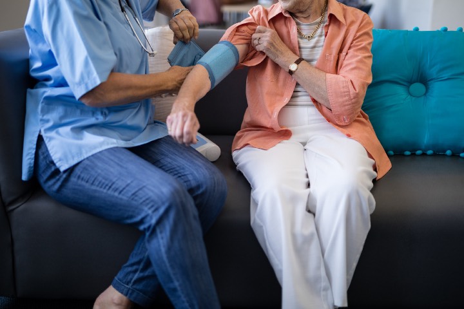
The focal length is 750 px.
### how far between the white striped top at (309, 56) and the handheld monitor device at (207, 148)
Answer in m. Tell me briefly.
Around 0.39 m.

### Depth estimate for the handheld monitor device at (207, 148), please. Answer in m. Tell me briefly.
2.13 m or so.

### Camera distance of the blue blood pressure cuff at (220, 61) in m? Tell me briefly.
I'd estimate 2.02 m.

